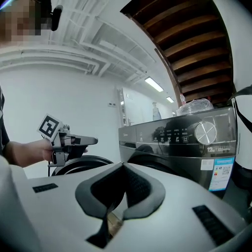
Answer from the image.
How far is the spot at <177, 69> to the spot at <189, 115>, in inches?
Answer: approx. 56.4 inches
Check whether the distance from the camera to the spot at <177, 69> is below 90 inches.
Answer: yes
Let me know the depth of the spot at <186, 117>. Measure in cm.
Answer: approx. 19.5 centimeters
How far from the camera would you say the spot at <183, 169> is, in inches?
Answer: approx. 7.6 inches
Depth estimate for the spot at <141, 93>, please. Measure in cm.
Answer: approx. 257.8 centimeters
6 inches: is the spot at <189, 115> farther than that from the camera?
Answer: yes
